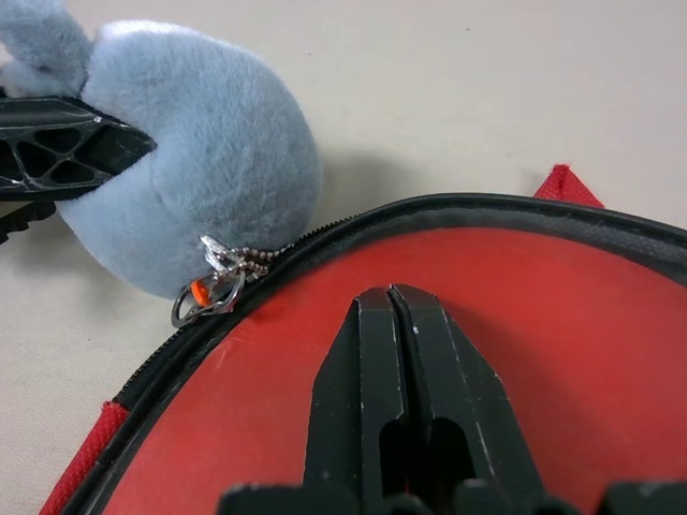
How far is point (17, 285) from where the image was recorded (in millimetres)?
172

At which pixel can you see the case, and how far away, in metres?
[559,310], 0.100 metres

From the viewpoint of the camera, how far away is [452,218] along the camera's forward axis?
0.12 meters

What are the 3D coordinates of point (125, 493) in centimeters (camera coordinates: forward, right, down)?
(9.4, -4.8, 5.3)

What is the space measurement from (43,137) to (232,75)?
0.05 m

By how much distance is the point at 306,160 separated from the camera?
0.12 metres

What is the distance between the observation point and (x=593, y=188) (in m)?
0.14

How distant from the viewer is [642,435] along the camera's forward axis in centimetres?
8.3

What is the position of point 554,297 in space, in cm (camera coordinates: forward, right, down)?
(10.2, 5.2, 1.0)

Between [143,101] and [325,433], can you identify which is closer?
[325,433]

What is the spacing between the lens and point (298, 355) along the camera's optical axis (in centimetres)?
10.4

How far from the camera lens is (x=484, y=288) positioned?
4.19 inches

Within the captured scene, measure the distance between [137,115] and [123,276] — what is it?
0.04m

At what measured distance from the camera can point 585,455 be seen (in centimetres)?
8.2

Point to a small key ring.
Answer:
(210, 295)

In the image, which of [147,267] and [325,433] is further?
[147,267]

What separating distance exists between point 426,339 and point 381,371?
1.1 cm

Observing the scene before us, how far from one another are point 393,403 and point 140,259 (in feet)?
0.27
